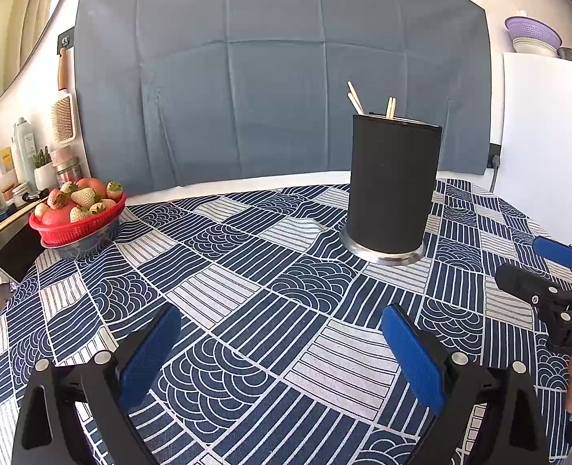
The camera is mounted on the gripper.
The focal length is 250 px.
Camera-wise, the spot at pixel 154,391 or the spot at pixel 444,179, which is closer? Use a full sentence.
The spot at pixel 154,391 and the spot at pixel 444,179 differ in depth, and the closer of them is the spot at pixel 154,391.
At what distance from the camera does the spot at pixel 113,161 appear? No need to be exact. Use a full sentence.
The depth of the spot at pixel 113,161 is 18 in.
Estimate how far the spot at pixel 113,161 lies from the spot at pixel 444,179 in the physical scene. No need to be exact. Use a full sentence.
The spot at pixel 444,179 and the spot at pixel 113,161 are 32 in apart.
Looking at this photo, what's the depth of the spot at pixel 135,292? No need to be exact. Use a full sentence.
Along the camera's viewing axis, the spot at pixel 135,292 is 9 in out.
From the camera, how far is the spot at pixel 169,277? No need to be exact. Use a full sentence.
The spot at pixel 169,277 has a depth from the camera of 10 in.
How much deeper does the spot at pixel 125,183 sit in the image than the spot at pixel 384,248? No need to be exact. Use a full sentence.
Behind the spot at pixel 384,248, at a greater camera distance, sits the spot at pixel 125,183, by 9 in.
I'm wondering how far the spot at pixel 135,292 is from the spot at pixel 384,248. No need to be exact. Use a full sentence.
The estimated distance from the spot at pixel 135,292 to the spot at pixel 384,248 is 11 in.
